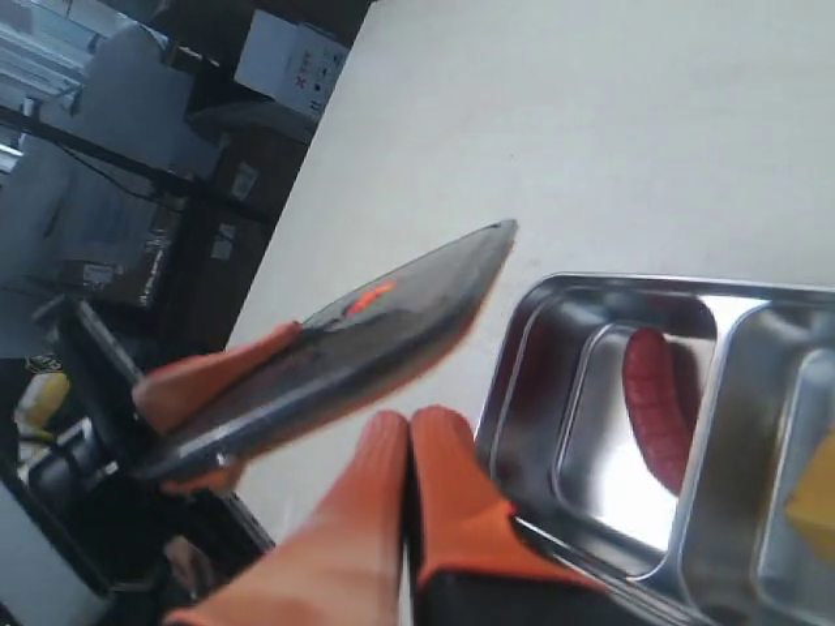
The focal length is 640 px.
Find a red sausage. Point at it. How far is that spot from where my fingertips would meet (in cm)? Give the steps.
Where the fingertips would meet: at (417, 472), depth ≈ 12.0 cm
Red sausage: at (659, 427), depth ≈ 34.5 cm
Ahead = object depth − fingertip depth = 34.5 − 12.0 = 22.5 cm
Right of the fingertips ≈ 12.7 cm
Down from the fingertips ≈ 3.4 cm
Total distance = √(ahead² + right² + down²) = √(22.5² + 12.7² + 3.4²) = 26.1 cm
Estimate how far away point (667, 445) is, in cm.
34.0
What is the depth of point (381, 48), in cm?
89.8
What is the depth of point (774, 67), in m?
0.390
